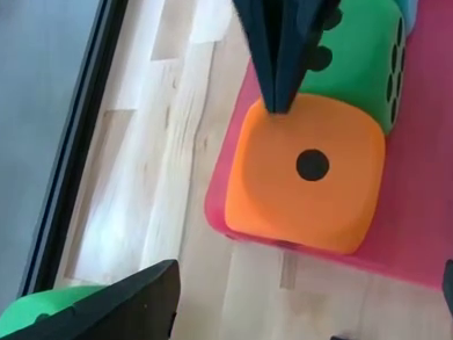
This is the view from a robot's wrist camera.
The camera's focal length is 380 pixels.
Question: Someone facing the camera is told to glance toward the green die at (364, 53). With 12 o'clock straight ahead, should they glance nearer 3 o'clock or 9 o'clock? Return JSON.
Answer: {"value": "9 o'clock"}

Question: Going by the picture, should the green die at (364, 53) be shifted right or left to make it more off-centre? Return JSON.
Answer: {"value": "right"}

Question: If this image loads line by line from the bottom up, which of the green die at (364, 53) or the orange die at (306, 170) appears on screen first? Return JSON.
Answer: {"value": "the orange die"}

